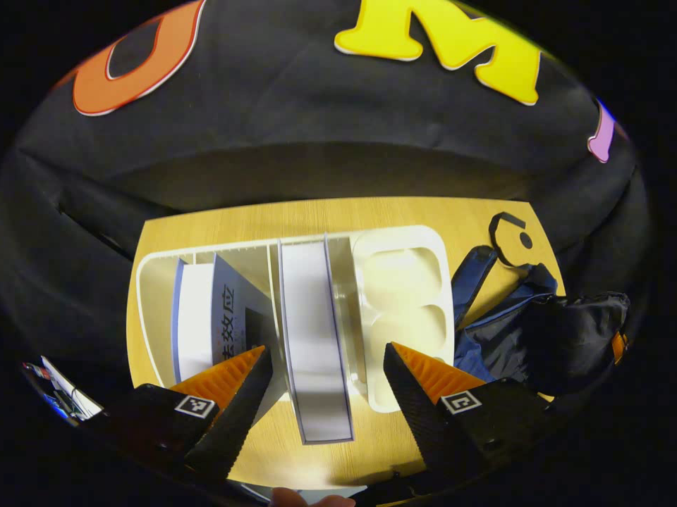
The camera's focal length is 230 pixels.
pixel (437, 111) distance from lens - 23.1 cm.
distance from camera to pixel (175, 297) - 11.0 cm.
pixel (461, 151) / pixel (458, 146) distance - 1.6 cm.
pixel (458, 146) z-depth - 29.5 cm.
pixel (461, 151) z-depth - 30.5 cm.
